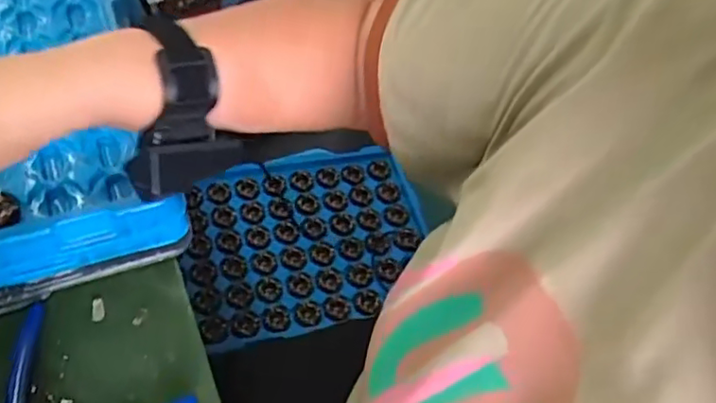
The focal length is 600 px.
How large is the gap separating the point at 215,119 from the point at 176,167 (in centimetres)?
4.4

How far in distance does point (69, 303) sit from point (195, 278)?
1.086 feet

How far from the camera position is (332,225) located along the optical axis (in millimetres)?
785

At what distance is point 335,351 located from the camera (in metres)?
0.64

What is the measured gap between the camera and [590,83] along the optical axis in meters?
0.23

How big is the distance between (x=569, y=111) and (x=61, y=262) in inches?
12.11

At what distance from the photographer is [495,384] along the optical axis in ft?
0.81

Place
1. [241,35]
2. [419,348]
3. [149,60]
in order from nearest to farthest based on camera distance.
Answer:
[419,348]
[149,60]
[241,35]

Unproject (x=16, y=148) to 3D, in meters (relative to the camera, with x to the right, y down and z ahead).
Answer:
(-0.172, -0.027, 0.285)

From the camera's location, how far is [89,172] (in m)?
0.39

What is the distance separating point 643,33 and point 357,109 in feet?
0.71

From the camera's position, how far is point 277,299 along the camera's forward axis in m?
0.71

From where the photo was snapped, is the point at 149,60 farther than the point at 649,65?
Yes

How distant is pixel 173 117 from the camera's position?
334mm

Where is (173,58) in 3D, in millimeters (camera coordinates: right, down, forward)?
(-101, -77, 320)

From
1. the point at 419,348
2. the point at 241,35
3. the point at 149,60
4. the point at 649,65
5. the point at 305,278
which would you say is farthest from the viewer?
the point at 305,278

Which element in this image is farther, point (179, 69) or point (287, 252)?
point (287, 252)

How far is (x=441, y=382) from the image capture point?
0.26 metres

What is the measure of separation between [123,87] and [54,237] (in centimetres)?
11.4

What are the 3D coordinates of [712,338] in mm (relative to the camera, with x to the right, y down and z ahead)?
(110, 44, 198)

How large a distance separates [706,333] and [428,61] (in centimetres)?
18.6

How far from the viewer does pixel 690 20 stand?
0.22m

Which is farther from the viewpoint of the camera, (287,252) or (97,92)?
(287,252)
